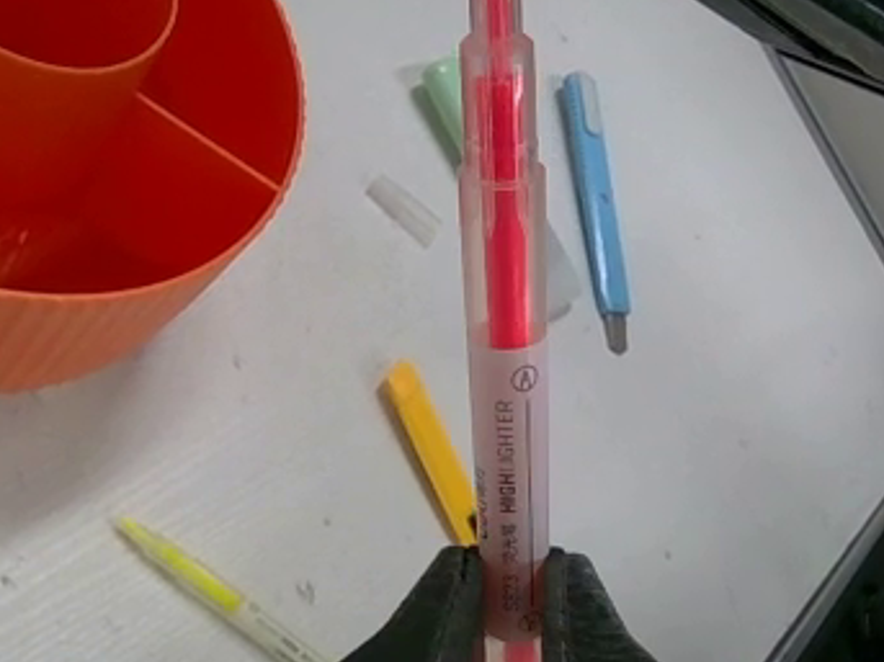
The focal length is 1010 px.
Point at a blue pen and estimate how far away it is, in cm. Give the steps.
Position in the image: (581, 99)
Opposite edges: (575, 73), (622, 352)
Apparent span = √((622 - 575)² + (352 - 73)²) = 283 px
True span ≈ 14.2 cm
Distance = focal length · true span / apparent span = 1010 · 14.2 / 283 = 50.7 cm
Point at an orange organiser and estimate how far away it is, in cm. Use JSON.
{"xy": [19, 78], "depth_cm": 21.1}
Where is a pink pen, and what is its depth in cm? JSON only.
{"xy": [498, 176], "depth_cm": 11.7}
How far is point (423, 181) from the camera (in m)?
0.430
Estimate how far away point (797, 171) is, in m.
0.630
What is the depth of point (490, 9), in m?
0.110
